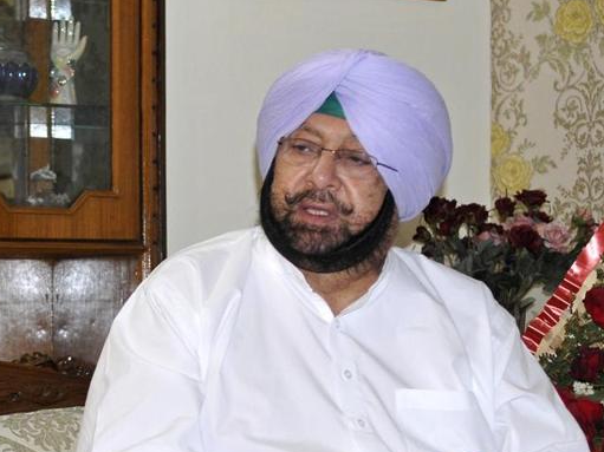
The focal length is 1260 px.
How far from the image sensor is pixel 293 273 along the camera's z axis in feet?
6.74

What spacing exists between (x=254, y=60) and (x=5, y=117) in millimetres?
686

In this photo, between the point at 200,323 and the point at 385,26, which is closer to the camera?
the point at 200,323

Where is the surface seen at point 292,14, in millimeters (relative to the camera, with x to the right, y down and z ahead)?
(-26, -574, 3433)

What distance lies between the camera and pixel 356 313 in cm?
205

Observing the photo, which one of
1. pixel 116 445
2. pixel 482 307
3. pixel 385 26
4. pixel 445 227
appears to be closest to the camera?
pixel 116 445

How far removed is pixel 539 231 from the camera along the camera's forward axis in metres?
2.84

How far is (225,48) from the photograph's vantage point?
335cm

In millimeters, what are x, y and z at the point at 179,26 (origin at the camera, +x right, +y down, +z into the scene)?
(-321, -521, 3298)

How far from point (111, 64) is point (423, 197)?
1.29m

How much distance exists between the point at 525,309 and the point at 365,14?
1.02 metres

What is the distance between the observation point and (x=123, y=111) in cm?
316

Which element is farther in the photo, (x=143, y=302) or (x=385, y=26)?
(x=385, y=26)

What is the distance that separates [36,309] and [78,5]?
2.56 feet

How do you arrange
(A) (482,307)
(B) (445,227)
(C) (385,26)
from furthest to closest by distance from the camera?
(C) (385,26), (B) (445,227), (A) (482,307)

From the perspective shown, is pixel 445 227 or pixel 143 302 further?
pixel 445 227

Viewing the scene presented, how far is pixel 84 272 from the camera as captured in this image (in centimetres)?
328

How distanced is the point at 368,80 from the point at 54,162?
1.34 meters

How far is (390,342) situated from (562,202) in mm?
1418

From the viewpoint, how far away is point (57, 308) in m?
3.24

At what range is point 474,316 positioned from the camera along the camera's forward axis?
2.12m

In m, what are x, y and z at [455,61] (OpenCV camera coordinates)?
(0.44, -0.47, 3.63)

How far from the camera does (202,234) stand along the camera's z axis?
3.31m
